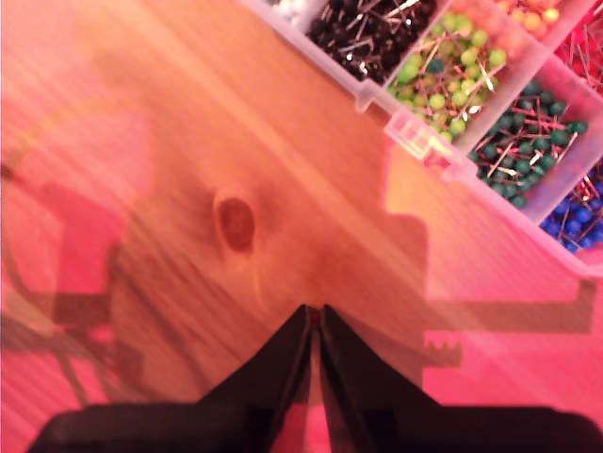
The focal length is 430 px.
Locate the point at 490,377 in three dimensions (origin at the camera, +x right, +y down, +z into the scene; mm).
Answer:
(57, 47, 134)

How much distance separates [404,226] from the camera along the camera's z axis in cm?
12.6

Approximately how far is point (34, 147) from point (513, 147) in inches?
5.34

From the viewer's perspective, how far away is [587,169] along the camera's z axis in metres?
0.101

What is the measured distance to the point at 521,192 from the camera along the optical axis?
4.46 inches

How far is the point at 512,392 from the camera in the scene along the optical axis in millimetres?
135

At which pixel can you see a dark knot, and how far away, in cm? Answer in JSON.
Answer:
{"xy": [236, 225], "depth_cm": 12.8}

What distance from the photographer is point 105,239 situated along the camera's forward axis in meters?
0.131

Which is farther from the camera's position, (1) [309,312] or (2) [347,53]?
(1) [309,312]

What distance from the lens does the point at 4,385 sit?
0.467 feet

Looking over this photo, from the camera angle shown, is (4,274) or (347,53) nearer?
(347,53)

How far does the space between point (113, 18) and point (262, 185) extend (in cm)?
6.1

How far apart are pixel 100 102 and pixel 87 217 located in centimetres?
3.4

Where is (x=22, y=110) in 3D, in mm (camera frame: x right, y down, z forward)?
(-83, -34, 124)

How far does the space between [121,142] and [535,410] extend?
0.119 meters

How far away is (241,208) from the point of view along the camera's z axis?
127mm

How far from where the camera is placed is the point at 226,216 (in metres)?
0.128
